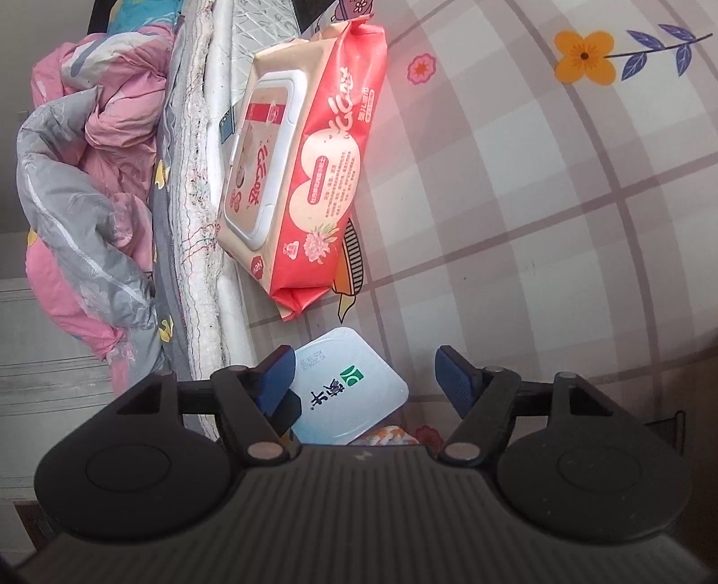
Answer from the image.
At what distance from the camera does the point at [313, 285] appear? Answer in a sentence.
The camera sees the point at [313, 285] at a depth of 222 millimeters.
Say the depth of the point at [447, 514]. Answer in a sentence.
The point at [447, 514] appears at a camera distance of 41 millimeters.
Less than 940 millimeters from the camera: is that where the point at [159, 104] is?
yes
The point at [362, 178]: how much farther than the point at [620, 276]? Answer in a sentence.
The distance from the camera to the point at [362, 178] exceeds that to the point at [620, 276] by 103 millimeters.
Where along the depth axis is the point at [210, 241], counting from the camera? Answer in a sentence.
From the viewpoint of this photo, the point at [210, 241] is 338 millimeters away.
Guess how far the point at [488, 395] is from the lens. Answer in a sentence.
The distance between the camera and the point at [488, 395] comes out to 79 millimeters.
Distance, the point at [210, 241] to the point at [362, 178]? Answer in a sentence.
The distance of the point at [210, 241] from the point at [362, 178] is about 211 millimeters.
